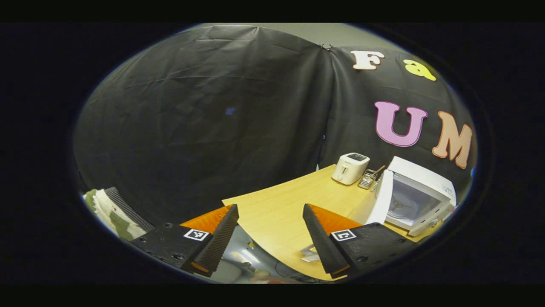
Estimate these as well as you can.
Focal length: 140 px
- Checking: how far is pixel (325, 62) from my camera right now in metres? No need to be exact. Answer in a sentence.
- It's about 0.67 meters away.
- Pixel (291, 250) and pixel (381, 122): which one is nearer to the camera? Tell me briefly.
- Pixel (291, 250).
- Please give distance of pixel (381, 122) from pixel (207, 68). (in metres) No need to be exact. Tell me briefly.
- Just about 0.92 meters.
- Which of the two, pixel (207, 68) or pixel (219, 225), is further from the camera? Answer in a sentence.
- Pixel (207, 68) is the more distant one.
